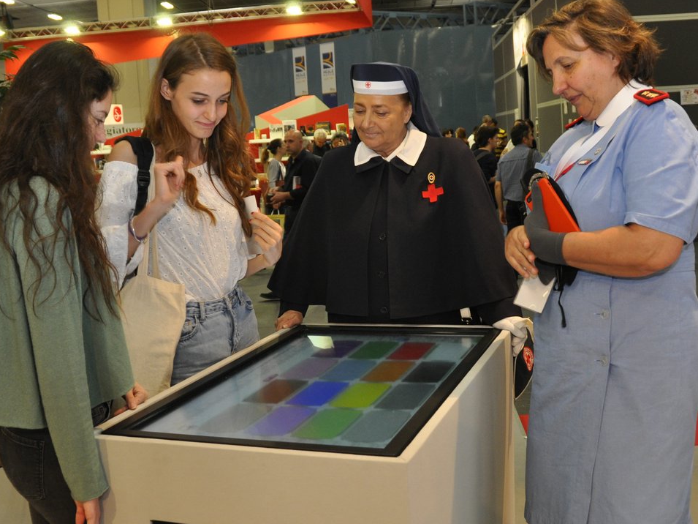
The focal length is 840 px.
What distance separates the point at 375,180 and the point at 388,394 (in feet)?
3.07

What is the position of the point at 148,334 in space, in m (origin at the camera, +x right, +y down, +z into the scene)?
(-0.47, 0.17, 1.97)

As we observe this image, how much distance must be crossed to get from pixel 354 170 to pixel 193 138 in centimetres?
52

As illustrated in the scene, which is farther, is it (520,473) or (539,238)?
(520,473)

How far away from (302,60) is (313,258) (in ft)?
60.5

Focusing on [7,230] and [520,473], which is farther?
[520,473]

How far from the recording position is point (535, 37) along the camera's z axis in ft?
7.00

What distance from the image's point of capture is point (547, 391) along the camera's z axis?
2111 mm

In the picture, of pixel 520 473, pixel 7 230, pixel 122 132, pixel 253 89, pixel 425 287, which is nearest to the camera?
pixel 7 230

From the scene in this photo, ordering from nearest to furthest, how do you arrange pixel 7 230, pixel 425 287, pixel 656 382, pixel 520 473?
pixel 7 230 < pixel 656 382 < pixel 425 287 < pixel 520 473

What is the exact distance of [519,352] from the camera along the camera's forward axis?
7.43 feet

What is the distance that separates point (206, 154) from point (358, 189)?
48cm

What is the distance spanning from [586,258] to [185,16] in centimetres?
1049

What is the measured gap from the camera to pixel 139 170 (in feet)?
6.84

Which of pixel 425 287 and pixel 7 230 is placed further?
pixel 425 287

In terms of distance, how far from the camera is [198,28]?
36.2 ft

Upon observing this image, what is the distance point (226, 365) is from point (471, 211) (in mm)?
871

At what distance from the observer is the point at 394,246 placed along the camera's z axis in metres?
2.38

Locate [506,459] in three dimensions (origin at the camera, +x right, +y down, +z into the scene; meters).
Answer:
(0.42, 0.53, 2.23)

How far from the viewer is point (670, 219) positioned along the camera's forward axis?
1.86 meters

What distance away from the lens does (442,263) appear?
7.90ft

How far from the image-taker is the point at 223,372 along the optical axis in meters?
1.86

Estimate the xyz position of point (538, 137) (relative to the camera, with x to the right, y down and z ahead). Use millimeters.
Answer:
(2724, -1791, 12146)
